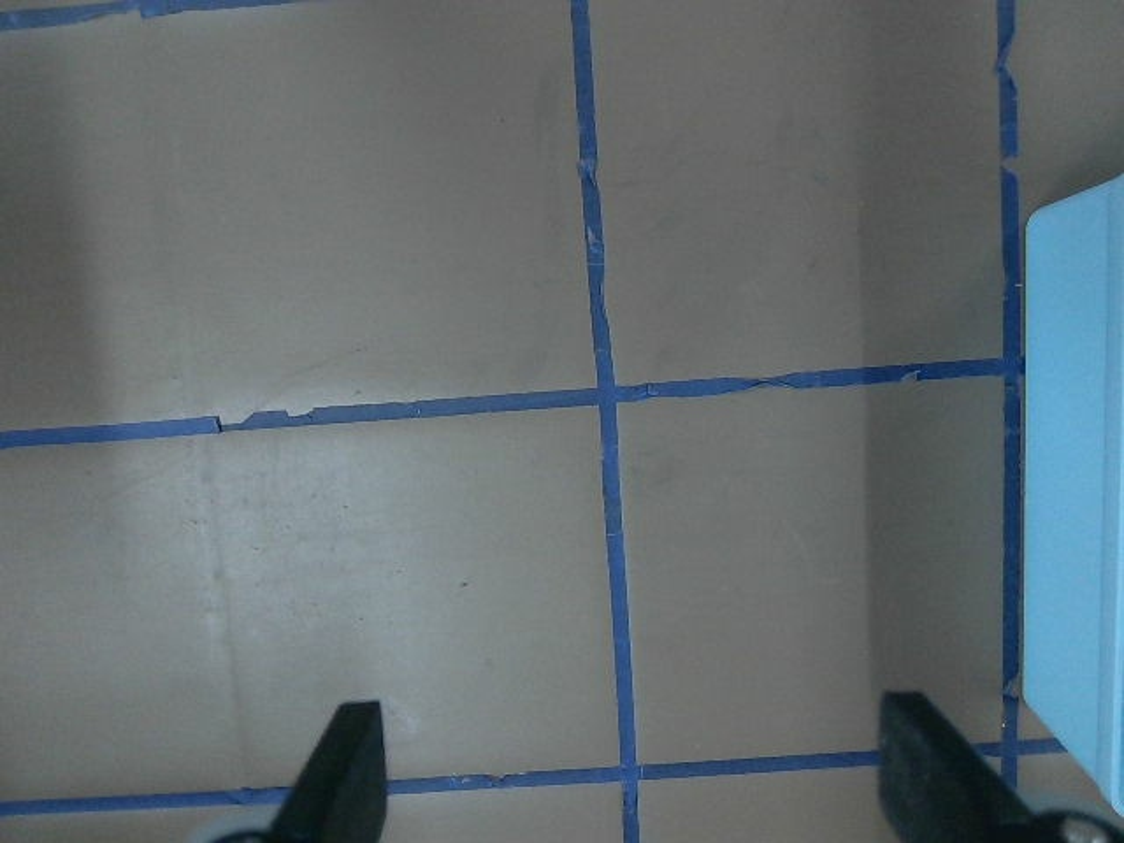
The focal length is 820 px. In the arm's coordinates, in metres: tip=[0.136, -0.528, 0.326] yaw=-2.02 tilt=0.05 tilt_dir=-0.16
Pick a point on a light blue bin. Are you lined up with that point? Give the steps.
Light blue bin: pixel (1075, 237)
Spot straight below the gripper: (596, 483)
Gap right in the image: about 0.252 m
Gap up in the image: about 0.131 m
Image right, in the arm's axes = (cos(yaw), sin(yaw)) = (cos(-2.02), sin(-2.02)) = (-0.434, -0.901)
Image up, in the arm's axes = (-sin(yaw), cos(yaw)) = (0.901, -0.434)
Move = gap right * image right + gap up * image up = 0.252 * (-0.434, -0.901) + 0.131 * (0.901, -0.434) = (0.009, -0.284) m
Target = tip + move = (0.136, -0.528) + (0.009, -0.284) = (0.145, -0.812) m
Length of the move = sqrt(0.009^2 + (-0.284)^2) = 0.284 m
Lined up (within 0.02 m)? 0.284 >= 0.02, so no
